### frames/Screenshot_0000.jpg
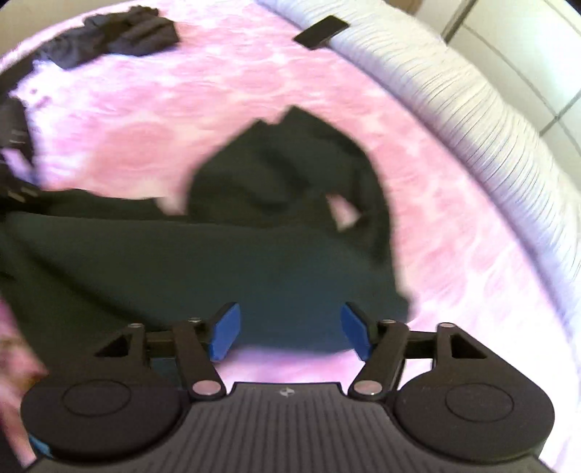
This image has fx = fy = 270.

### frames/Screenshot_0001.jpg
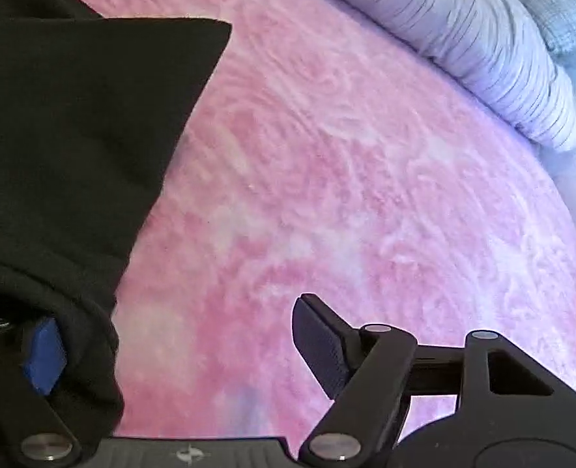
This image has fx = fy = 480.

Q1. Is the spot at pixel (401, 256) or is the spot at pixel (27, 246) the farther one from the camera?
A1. The spot at pixel (401, 256).

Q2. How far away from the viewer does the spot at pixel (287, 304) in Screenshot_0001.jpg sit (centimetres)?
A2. Approx. 21.0cm.

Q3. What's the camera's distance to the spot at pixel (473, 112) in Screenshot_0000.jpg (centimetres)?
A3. Approx. 46.0cm.

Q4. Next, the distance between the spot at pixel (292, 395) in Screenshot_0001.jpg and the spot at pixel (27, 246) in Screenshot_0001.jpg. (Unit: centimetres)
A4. Approx. 11.4cm.

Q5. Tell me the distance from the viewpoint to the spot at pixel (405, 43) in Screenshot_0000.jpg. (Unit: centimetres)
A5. Approx. 50.6cm.

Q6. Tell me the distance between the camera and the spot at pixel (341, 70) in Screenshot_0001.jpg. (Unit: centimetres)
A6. Approx. 42.6cm.

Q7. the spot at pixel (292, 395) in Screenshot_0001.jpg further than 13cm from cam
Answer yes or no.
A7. Yes.

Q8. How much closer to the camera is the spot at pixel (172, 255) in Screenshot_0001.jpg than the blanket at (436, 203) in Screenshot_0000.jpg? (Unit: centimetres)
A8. 21.9cm.

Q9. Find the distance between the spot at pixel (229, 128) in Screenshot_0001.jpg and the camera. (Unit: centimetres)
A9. Approx. 25.9cm.

